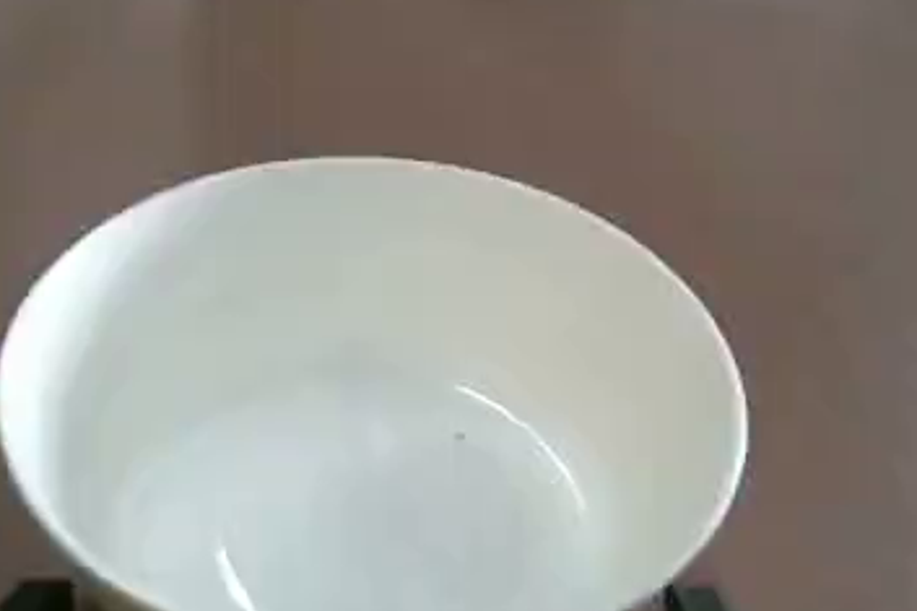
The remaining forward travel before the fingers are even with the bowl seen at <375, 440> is 4 centimetres.
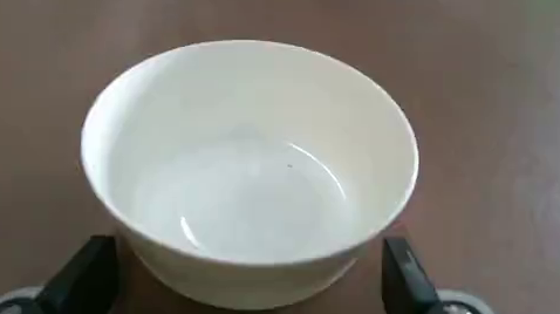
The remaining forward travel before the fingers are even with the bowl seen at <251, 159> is 5 centimetres.
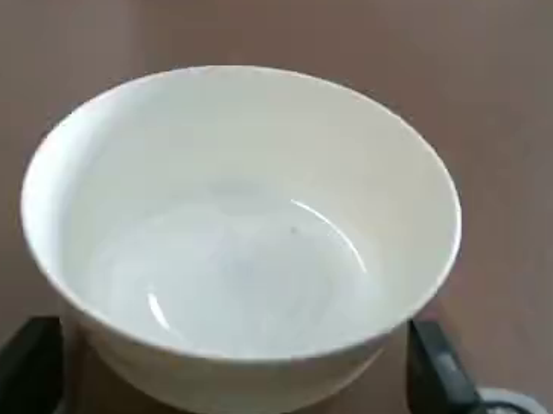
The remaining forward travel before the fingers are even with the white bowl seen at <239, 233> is 4 centimetres.
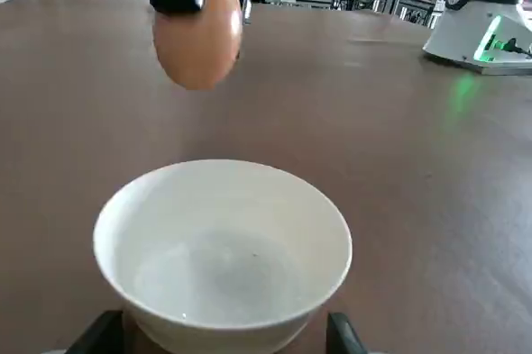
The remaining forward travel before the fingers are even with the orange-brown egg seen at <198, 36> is 4 centimetres.
